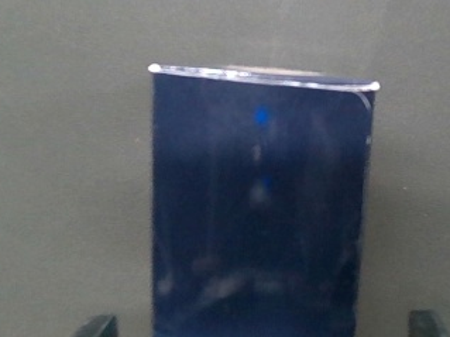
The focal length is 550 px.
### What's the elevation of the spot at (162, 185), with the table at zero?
9.6 cm

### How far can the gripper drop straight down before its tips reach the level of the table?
6.4 cm

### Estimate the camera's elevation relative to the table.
21.9 cm

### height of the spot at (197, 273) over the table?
9.8 cm

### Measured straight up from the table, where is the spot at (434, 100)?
0.0 cm

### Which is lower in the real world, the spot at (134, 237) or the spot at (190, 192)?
The spot at (134, 237)

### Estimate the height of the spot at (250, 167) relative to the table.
9.8 cm

